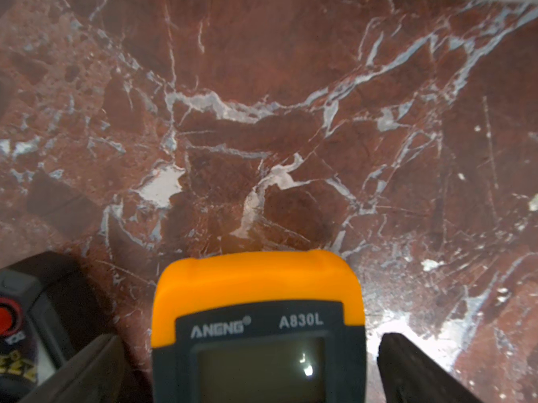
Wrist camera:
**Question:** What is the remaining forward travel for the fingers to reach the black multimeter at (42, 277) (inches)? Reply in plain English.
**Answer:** Approximately 0.4 inches.

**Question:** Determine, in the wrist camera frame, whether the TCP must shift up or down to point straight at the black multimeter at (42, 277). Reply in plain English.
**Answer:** Should be up.

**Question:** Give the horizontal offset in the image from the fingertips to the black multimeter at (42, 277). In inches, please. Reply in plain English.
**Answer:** Around 2.9 inches to the left.

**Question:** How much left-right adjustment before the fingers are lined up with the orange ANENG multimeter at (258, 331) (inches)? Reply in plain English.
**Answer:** Roughly 0.1 inches to the right for the orange ANENG multimeter at (258, 331).

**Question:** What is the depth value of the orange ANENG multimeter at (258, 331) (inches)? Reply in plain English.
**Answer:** Depth: 3.3 inches.

